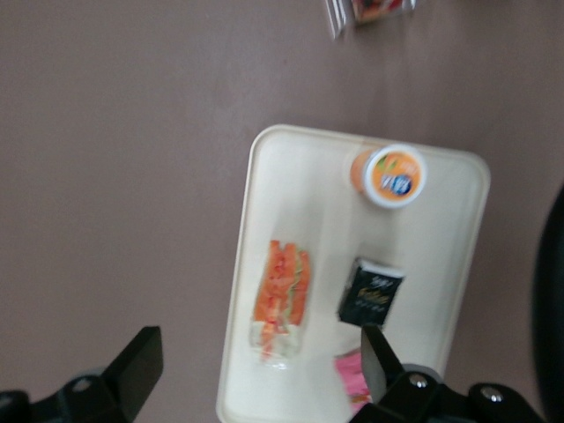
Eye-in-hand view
| the surface at [91, 152] z distance from camera | 37.5 cm |
| depth order the surface at [330, 55] vs the surface at [249, 375] - farther | the surface at [249, 375] |
| sensor-to-surface at [122, 48] distance | 35.7 cm |
| the surface at [174, 157] distance to camera | 37.7 cm |
| depth reading for the surface at [475, 350] | 41.7 cm |
| the surface at [430, 323] camera depth | 41.0 cm |
| range the surface at [91, 152] to the surface at [330, 55] | 28.2 cm |
